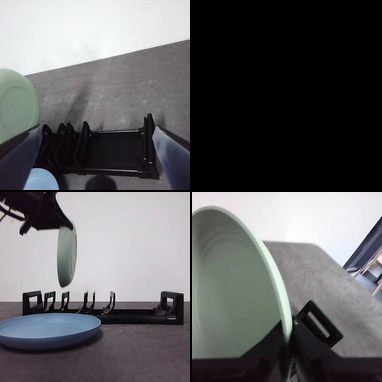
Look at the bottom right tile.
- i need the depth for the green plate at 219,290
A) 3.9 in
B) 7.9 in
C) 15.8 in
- B
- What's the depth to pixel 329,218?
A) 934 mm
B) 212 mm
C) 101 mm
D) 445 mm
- A
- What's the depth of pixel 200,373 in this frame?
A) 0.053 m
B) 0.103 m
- A
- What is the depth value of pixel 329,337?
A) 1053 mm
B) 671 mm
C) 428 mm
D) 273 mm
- C
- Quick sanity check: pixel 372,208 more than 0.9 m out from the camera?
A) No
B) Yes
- B
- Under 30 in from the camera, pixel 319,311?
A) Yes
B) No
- A
